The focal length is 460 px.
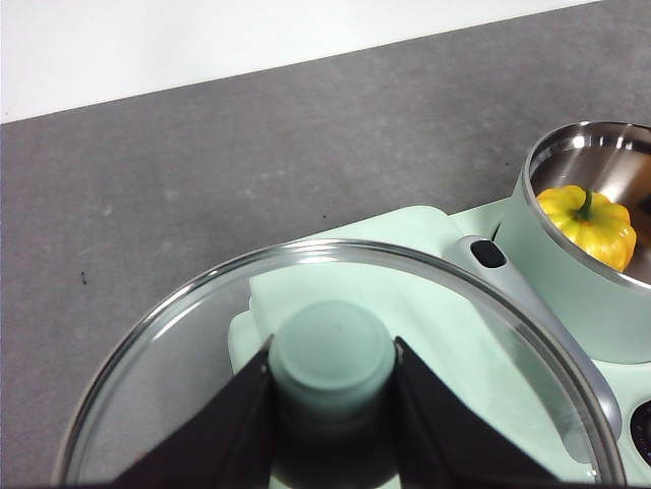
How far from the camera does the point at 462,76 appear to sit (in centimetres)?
63.8

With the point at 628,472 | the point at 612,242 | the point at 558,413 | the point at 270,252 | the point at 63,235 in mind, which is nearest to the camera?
the point at 558,413

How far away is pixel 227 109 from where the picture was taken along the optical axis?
0.586m

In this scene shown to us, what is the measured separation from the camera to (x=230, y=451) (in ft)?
0.245

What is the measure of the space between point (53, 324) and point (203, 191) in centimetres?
18.9

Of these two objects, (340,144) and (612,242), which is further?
(340,144)

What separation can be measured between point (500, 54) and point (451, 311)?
621 mm

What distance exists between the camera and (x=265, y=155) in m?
0.532

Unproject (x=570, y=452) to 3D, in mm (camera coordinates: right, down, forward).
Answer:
(72, 63, 141)

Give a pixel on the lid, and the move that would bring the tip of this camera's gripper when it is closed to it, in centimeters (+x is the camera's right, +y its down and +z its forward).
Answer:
(509, 337), offset (6.2, 0.3, 4.3)

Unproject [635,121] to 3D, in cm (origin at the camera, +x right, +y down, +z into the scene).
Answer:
(37.8, -15.5, 58.0)

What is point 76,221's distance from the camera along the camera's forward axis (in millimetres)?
465

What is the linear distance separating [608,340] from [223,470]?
0.998 feet

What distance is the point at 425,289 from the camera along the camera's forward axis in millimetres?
179

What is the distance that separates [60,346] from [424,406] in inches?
15.13

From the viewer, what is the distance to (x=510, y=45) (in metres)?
0.692

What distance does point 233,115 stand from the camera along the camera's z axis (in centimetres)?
57.9

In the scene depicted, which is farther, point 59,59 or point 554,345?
point 59,59
